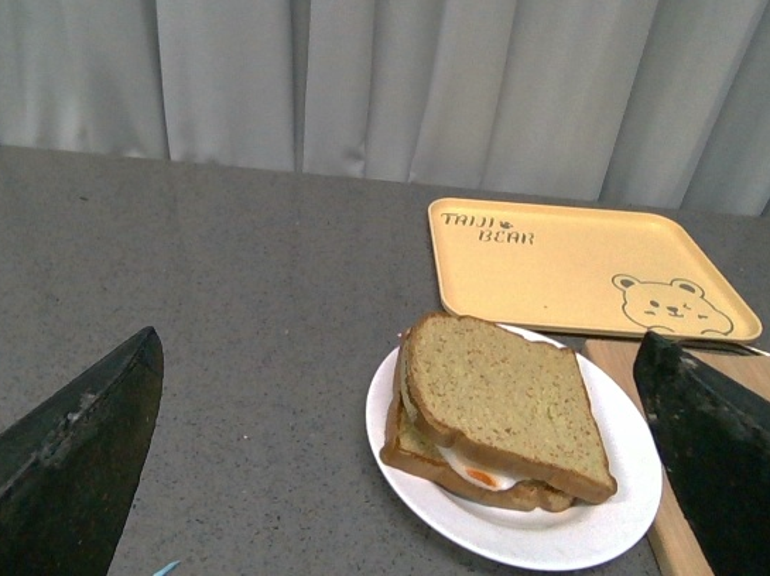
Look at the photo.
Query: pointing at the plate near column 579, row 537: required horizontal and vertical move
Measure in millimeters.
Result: I'd say 133 mm to the right and 255 mm down.
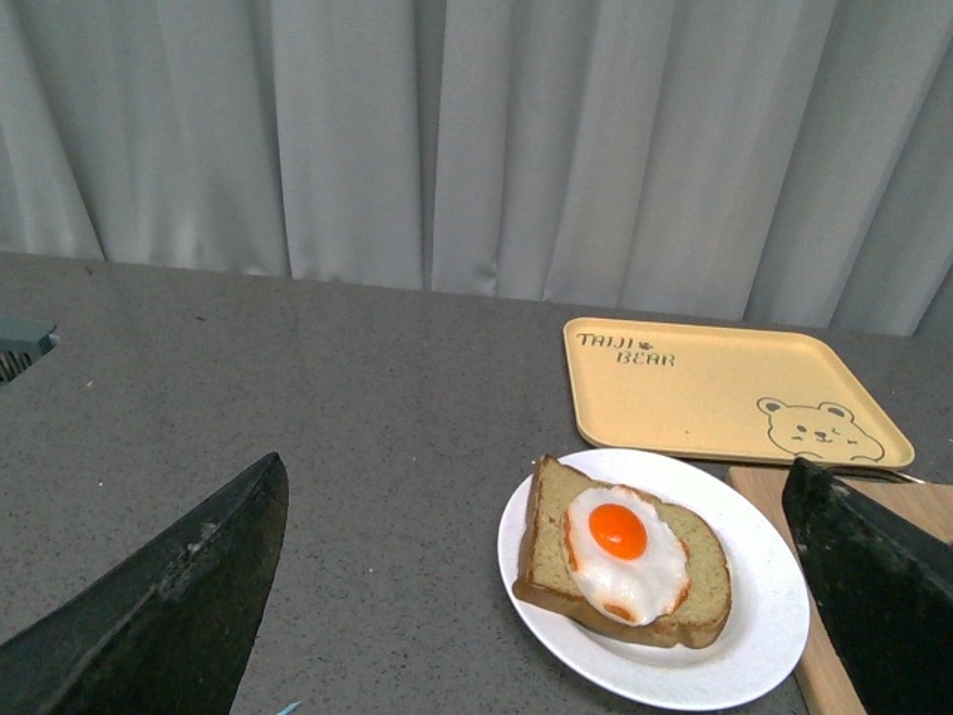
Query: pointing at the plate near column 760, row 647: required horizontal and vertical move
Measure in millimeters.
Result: I'd say 161 mm to the right and 256 mm down.
